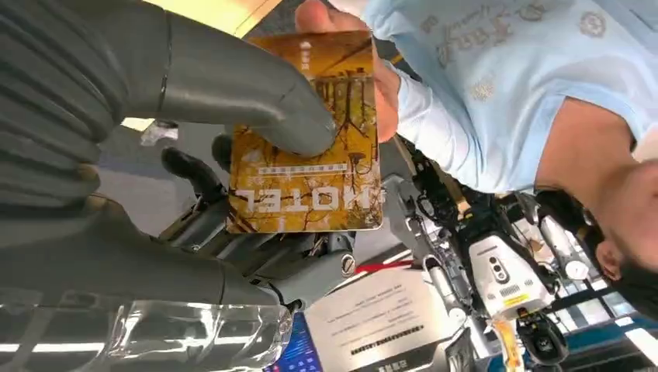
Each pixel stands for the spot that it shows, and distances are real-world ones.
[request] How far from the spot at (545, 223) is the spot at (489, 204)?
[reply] 0.9 feet.
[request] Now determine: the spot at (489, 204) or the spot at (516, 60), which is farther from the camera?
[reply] The spot at (489, 204).
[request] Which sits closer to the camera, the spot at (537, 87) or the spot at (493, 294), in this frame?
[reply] The spot at (537, 87).
